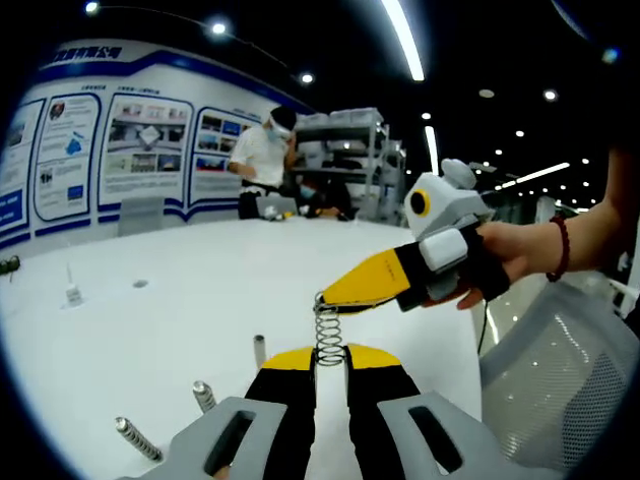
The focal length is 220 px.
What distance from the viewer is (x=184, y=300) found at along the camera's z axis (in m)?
0.33

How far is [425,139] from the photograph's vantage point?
14.168ft

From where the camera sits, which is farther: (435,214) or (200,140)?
(200,140)

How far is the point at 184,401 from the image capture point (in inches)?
5.38

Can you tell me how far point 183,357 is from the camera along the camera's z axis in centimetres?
19.7

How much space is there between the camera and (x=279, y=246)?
0.75 metres

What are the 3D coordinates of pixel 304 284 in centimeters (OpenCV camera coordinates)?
(-3.4, 9.5, 45.9)

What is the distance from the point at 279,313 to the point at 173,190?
211.8cm

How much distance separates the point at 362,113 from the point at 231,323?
258.8 cm

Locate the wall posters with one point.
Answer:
(147, 133)

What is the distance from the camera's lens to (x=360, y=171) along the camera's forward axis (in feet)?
7.42

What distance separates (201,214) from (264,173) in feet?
3.49

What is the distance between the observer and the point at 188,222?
201.7cm

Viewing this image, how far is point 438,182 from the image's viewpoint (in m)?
0.17

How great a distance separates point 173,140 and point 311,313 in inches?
87.57

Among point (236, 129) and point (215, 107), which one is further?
point (236, 129)

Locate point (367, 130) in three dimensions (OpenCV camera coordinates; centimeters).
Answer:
(55.5, -130.4, 229.1)

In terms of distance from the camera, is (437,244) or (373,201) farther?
(373,201)
